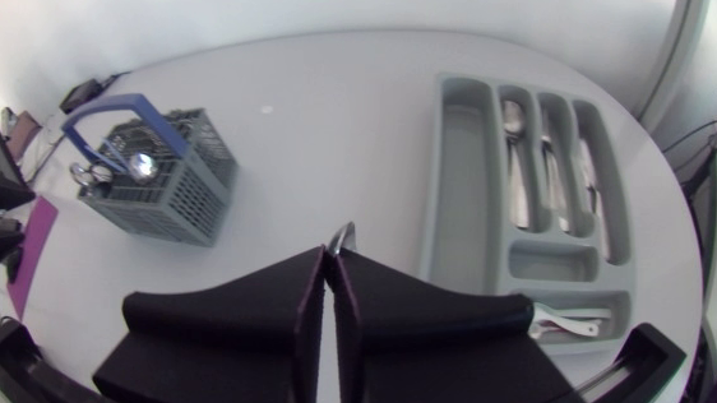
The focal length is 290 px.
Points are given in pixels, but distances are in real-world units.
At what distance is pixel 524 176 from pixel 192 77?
2.424ft

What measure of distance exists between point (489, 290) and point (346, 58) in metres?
0.481

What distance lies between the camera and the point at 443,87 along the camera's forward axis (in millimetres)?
383

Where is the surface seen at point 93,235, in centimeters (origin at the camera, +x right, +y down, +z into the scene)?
(-51.0, 8.2, 38.8)

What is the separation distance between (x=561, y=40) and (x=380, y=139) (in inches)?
22.04

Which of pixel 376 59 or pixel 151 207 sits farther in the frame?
pixel 376 59

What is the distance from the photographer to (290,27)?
0.599m

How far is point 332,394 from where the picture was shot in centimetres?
25.4

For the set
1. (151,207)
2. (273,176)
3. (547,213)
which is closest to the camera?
(151,207)

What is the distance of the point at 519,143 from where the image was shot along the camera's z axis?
370 millimetres

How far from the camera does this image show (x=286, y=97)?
1.590ft

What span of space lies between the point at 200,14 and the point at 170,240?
598 millimetres

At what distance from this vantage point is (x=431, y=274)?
1.009 feet

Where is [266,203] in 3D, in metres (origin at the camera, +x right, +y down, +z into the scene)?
(-0.125, 0.004, 0.379)

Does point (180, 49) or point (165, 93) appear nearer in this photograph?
point (165, 93)

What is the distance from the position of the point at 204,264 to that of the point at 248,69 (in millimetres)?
436

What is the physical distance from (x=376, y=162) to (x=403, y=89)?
0.520 ft

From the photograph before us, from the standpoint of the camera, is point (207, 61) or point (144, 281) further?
point (207, 61)

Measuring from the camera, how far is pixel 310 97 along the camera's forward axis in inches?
18.69

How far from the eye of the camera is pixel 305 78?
0.507 m

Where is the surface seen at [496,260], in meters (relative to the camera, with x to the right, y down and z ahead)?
(0.141, 0.062, 0.267)

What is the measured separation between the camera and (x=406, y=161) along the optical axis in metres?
0.385

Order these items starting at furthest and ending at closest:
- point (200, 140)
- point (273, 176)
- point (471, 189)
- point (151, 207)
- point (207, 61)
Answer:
point (207, 61) → point (273, 176) → point (471, 189) → point (200, 140) → point (151, 207)
